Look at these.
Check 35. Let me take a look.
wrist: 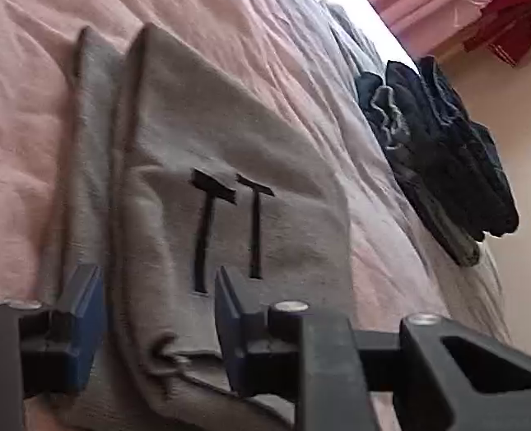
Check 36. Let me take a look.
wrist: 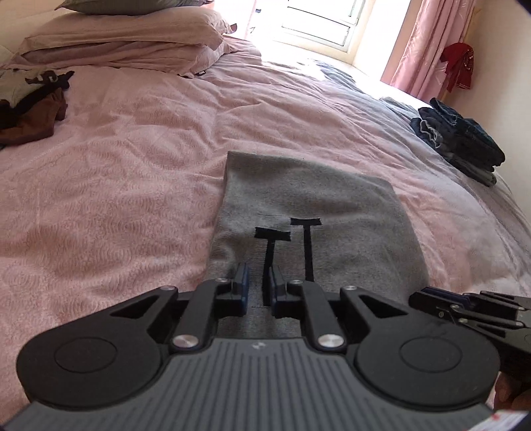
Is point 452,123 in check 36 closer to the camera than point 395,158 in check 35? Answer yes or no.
yes
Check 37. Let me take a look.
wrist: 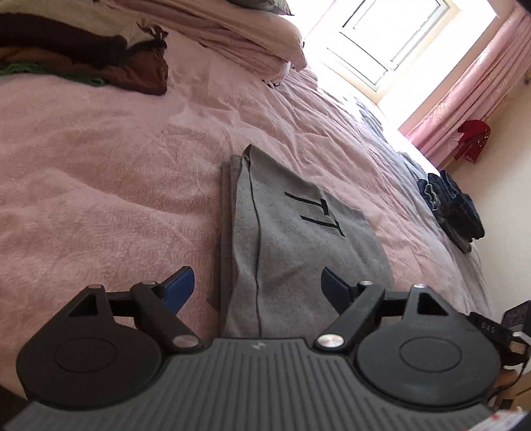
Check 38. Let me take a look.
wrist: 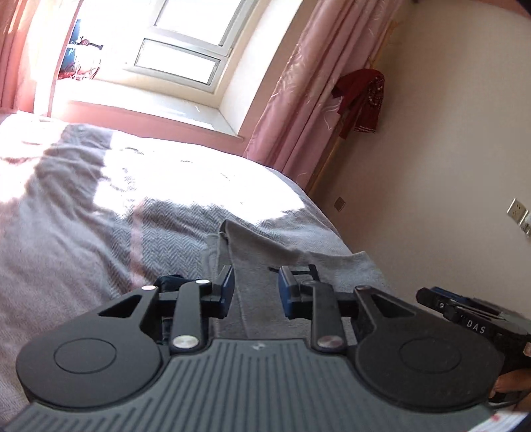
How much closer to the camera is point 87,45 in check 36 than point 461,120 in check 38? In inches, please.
19.4 in
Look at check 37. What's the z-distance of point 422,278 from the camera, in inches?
16.0 in
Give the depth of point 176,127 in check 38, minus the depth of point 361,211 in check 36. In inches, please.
44.0 in
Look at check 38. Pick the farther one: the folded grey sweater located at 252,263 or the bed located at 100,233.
the bed
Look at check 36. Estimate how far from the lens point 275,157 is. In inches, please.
10.0 in
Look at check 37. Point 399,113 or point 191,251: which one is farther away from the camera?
point 399,113
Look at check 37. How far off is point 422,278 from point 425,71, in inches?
97.9 in
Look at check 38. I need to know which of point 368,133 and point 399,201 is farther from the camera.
point 368,133
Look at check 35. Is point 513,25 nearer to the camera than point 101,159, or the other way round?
point 101,159
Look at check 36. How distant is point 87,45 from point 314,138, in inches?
26.9 in
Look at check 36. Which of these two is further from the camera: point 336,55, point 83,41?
point 336,55
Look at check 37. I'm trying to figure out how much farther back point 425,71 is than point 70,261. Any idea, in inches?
65.4 in
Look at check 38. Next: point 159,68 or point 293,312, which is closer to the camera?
point 293,312
